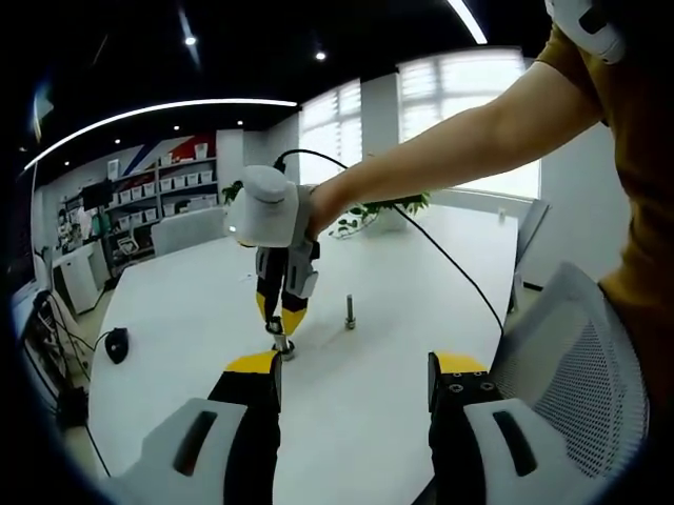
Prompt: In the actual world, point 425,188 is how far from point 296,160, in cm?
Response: 461.1 cm

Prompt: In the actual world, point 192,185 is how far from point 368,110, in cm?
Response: 379.6 cm

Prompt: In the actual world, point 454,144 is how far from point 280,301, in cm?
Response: 41.4 cm

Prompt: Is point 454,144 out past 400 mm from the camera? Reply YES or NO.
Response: NO

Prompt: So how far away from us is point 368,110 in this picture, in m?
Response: 2.717 m

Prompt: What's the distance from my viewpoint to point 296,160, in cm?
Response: 424.7 cm

